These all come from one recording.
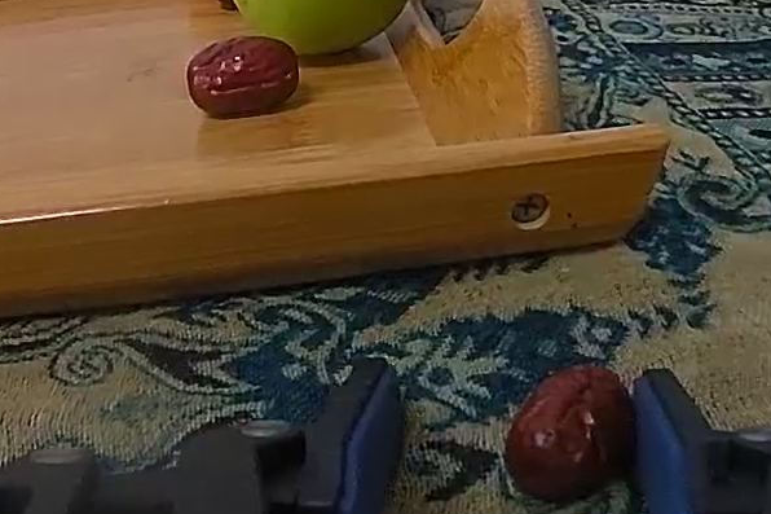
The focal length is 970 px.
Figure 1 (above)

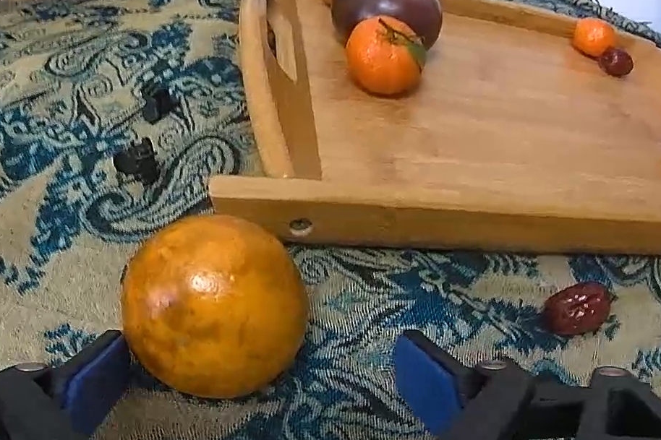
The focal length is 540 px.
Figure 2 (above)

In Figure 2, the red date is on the right.
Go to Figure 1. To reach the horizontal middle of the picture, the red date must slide right.
